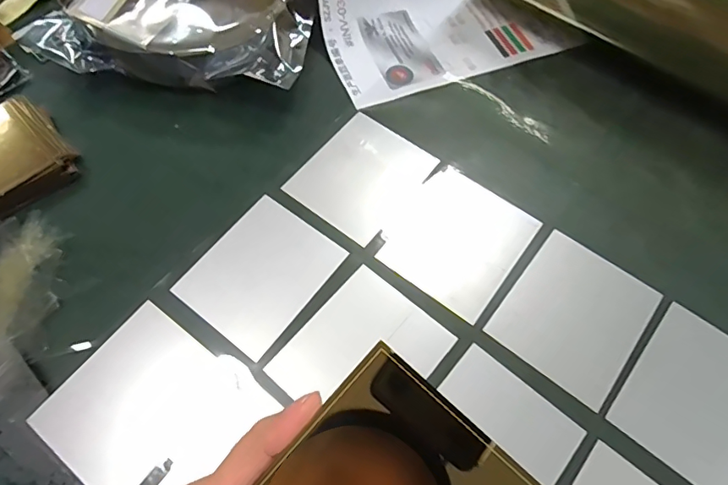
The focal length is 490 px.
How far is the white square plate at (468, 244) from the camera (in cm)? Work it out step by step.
Edges: (406, 207), (506, 276)
Actual span ≈ 8.8 cm
Apparent span = √((506 − 406)² + (276 − 207)²) = 121 px
Distance from the camera = focal length × actual span ÷ apparent span = 490 × 8.8 ÷ 121 = 35.6 cm
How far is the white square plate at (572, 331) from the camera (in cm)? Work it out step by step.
Edges: (519, 278), (630, 354)
Actual span ≈ 9.0 cm
Apparent span = √((630 − 519)² + (354 − 278)²) = 135 px
Distance from the camera = focal length × actual span ÷ apparent span = 490 × 9.0 ÷ 135 = 32.7 cm
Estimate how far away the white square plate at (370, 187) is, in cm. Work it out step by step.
Edges: (396, 134), (324, 220)
Actual span ≈ 8.8 cm
Apparent span = √((396 − 324)² + (220 − 134)²) = 112 px
Distance from the camera = focal length × actual span ÷ apparent span = 490 × 8.8 ÷ 112 = 38.5 cm
